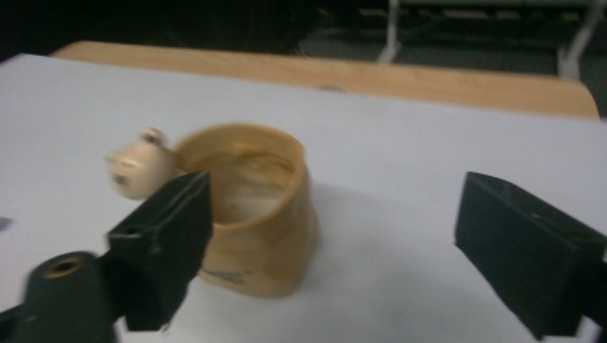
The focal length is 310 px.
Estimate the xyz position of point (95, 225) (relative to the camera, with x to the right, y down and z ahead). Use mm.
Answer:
(-161, 42, 240)

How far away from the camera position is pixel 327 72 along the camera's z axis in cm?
39.2

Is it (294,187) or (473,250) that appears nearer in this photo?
(473,250)

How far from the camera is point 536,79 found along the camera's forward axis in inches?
12.76

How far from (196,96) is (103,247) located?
0.635 ft

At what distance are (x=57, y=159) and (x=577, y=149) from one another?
1.478 ft

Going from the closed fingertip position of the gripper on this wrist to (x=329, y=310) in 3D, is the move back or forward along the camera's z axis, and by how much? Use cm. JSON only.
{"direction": "forward", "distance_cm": 6.0}

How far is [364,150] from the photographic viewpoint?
0.26 metres

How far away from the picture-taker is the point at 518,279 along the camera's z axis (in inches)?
2.76

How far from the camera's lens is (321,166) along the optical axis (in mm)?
250

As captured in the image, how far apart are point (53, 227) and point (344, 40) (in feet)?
5.89

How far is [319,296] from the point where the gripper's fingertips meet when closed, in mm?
93

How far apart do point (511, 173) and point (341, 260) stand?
138 millimetres

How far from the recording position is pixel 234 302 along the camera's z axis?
0.18 meters

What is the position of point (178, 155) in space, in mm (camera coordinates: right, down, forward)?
(-66, -9, 165)

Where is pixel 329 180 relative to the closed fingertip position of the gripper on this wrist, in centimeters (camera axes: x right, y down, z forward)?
(1.2, 0.1, 12.6)

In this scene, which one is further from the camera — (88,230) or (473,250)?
(88,230)

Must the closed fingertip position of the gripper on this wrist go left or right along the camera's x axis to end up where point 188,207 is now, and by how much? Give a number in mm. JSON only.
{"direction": "left", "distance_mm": 36}

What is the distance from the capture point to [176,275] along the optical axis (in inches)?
2.76

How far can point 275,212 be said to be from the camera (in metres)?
0.13

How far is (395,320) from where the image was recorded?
0.16 meters

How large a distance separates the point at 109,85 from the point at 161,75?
0.228 ft

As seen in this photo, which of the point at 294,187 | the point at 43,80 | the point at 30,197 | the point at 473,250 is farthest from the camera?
the point at 43,80

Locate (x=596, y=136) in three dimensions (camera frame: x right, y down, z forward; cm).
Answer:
(22.0, -2.6, 23.2)

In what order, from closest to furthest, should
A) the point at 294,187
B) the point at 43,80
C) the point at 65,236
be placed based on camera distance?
the point at 294,187 → the point at 65,236 → the point at 43,80

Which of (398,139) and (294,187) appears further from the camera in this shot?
(398,139)

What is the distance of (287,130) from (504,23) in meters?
1.96
